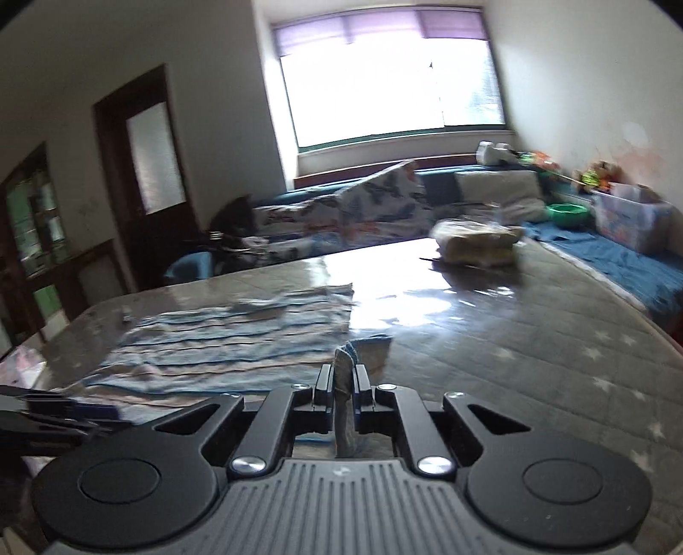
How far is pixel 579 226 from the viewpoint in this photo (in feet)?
4.692

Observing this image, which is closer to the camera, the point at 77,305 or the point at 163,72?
the point at 163,72

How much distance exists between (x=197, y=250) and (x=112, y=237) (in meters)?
1.391

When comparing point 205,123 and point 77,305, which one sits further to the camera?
point 77,305

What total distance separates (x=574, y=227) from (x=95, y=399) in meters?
2.093

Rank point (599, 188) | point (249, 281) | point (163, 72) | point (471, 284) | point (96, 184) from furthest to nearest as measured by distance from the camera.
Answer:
point (96, 184) → point (163, 72) → point (599, 188) → point (249, 281) → point (471, 284)

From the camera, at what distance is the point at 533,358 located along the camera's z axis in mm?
270

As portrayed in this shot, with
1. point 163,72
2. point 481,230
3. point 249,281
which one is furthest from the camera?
point 163,72

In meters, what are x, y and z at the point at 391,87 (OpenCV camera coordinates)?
(0.446, -1.907, 2.419)

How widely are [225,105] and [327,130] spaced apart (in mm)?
1048

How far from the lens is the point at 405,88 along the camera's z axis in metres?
2.413

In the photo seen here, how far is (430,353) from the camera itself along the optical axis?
31.8 cm

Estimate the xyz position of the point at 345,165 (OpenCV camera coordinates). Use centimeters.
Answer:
(2.4, -114.9, 263.6)

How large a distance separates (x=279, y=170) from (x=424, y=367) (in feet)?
6.973

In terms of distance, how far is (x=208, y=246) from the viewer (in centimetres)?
171.8

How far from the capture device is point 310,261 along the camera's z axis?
68.0 centimetres

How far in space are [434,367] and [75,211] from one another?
11.179 ft

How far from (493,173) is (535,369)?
1.978 m

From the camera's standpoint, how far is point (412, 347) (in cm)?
33.4

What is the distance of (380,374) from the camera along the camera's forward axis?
306 millimetres

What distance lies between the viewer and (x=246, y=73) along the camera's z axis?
1786 millimetres

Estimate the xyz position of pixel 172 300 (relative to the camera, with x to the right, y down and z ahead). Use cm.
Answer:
(-37.9, 1.0, 63.5)
